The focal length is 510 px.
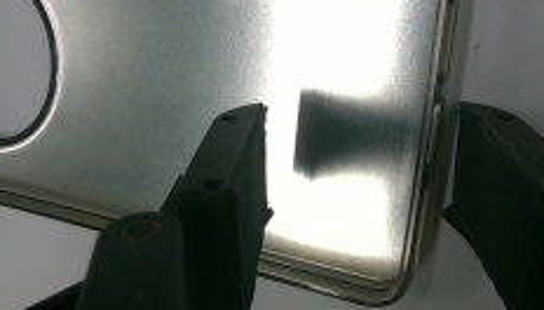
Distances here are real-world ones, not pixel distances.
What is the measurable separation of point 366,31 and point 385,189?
0.04 m

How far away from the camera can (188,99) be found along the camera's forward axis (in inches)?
5.31

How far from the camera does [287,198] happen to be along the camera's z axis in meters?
0.13

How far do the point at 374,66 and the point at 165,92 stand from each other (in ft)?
0.19

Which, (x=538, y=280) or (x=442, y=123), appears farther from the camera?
(x=442, y=123)

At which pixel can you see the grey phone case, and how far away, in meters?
(177, 62), 0.134 meters

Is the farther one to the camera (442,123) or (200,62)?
(200,62)

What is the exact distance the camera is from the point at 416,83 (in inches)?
4.27

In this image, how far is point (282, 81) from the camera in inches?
4.81

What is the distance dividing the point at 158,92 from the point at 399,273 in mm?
77

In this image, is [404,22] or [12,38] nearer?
[404,22]

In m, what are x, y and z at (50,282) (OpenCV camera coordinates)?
(-0.070, 0.040, 0.174)

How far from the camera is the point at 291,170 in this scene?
0.416ft

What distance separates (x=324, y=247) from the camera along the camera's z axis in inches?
5.03

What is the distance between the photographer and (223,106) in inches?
5.15

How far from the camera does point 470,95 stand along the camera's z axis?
0.10 m

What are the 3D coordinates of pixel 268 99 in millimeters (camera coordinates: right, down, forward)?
(-1, -14, 125)

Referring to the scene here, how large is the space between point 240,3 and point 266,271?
6.8 centimetres
